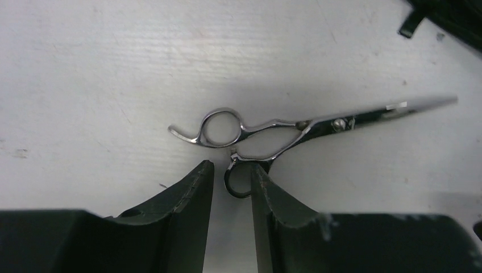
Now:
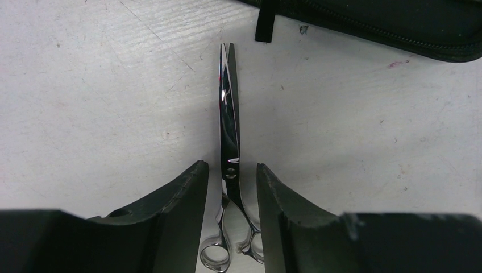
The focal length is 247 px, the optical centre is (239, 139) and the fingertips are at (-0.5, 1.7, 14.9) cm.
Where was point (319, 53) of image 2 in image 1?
[445, 61]
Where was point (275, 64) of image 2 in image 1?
[407, 60]
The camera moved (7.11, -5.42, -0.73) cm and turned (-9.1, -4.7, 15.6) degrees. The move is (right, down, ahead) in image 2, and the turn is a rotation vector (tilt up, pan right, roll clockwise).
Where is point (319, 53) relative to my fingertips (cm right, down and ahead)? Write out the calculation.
In image 1: (445, 61)
Lens distortion: small
Corrected for the turn = (445, 61) rotated by (9.1, 4.7, -15.6) degrees = (463, -59)
Shift in x = 463 - 319 = 144 px
Pixels from centre = 463 - 239 = 224 px
Depth = (focal length · move right - pixels from centre · move ahead) / shift = (247 · 7.11 - 224 · (-0.73)) / 144 = (1756.17 - (-163.52)) / 144 = 1919.69 / 144 = 13.3 cm
Right of the camera = (x - centre x) · depth / focal length = (319 - 239) · 13.3 / 247 = 4.3 cm
Down from the camera = (y - centre y) · depth / focal length = (53 - 139) · 13.3 / 247 = -4.6 cm
Offset = (right, down, depth) - fingertips = (4.3, -4.6, 13.3) - (-0.5, 1.7, 14.9) = (4.8, -6.3, -1.6) cm
Between the fingers? no
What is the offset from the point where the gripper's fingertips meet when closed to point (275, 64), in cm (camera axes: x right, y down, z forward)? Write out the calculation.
In image 1: (407, 60)
Lens distortion: small
Corrected for the turn = (407, 60) rotated by (9.1, 4.7, -15.6) degrees = (417, -46)
Shift in x = 417 - 275 = 142 px
Pixels from centre = 417 - 239 = 178 px
Depth = (focal length · move right - pixels from centre · move ahead) / shift = (247 · 7.11 - 178 · (-0.73)) / 142 = (1756.17 - (-129.94)) / 142 = 1886.11 / 142 = 13.3 cm
Right of the camera = (x - centre x) · depth / focal length = (275 - 239) · 13.3 / 247 = 1.9 cm
Down from the camera = (y - centre y) · depth / focal length = (64 - 139) · 13.3 / 247 = -4.0 cm
Offset = (right, down, depth) - fingertips = (1.9, -4.0, 13.3) - (-0.5, 1.7, 14.9) = (2.4, -5.7, -1.6) cm
Between the fingers? no
